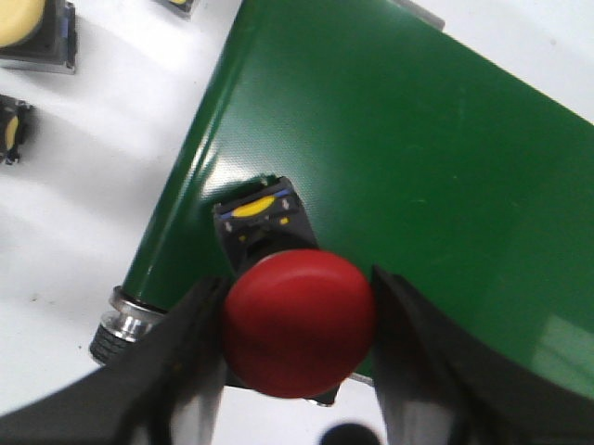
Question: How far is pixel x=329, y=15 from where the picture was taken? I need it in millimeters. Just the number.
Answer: 183

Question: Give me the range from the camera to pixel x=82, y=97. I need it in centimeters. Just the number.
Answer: 22.3

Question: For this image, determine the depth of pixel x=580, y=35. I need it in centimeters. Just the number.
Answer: 30.1

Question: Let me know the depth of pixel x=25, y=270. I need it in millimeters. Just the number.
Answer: 224

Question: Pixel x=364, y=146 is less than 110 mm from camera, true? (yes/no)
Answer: no

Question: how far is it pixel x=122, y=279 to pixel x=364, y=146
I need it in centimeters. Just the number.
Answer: 14.2

